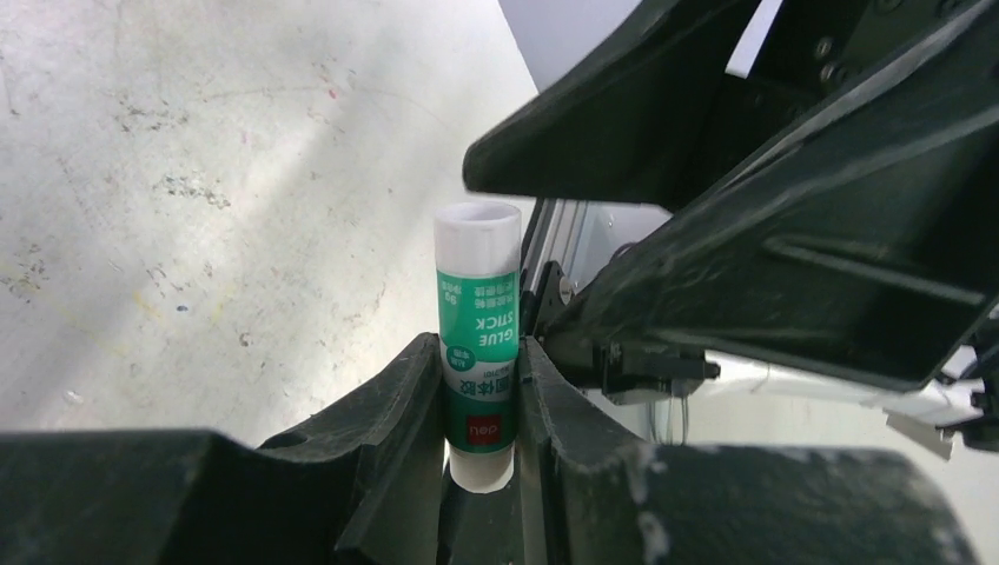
> Edge to edge, how wide is the glue stick at column 476, row 226? Say it as you would aloud.
eighteen millimetres
